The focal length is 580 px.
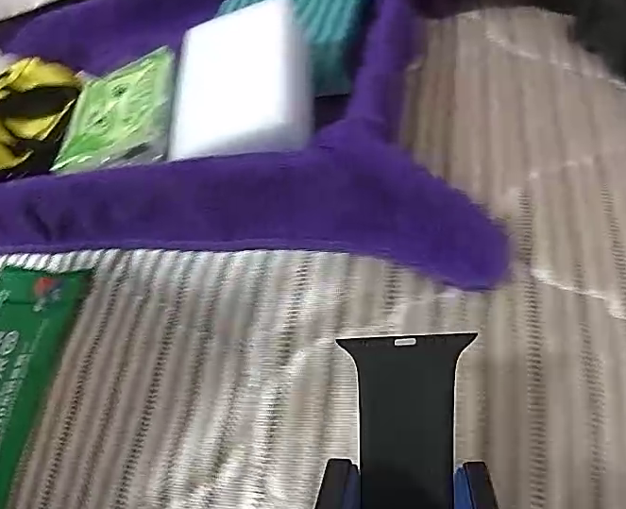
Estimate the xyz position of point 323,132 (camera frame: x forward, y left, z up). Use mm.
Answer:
(199, -3, 42)

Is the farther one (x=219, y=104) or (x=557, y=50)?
(x=557, y=50)

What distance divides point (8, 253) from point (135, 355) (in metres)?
0.109

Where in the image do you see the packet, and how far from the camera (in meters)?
[4,397], 0.203 meters

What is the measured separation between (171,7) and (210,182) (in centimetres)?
22.4

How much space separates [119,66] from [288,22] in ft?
0.555

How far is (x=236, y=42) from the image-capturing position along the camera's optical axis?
23.5cm

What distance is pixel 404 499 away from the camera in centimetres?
11.6

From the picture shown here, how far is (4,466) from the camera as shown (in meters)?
0.184

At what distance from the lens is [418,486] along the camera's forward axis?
117 millimetres

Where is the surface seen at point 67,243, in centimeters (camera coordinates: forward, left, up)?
(24.5, 11.0, 0.8)

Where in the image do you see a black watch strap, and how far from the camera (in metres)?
[405, 415], 0.126 metres

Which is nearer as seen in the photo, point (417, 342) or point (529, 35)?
point (417, 342)

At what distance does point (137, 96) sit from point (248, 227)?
0.104 metres

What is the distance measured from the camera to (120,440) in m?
0.182

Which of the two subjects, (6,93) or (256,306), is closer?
(256,306)

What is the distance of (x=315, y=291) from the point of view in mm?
201

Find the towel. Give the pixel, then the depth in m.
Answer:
(169, 217), 0.221 m

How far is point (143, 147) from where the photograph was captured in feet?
0.822

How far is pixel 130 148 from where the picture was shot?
0.819 ft
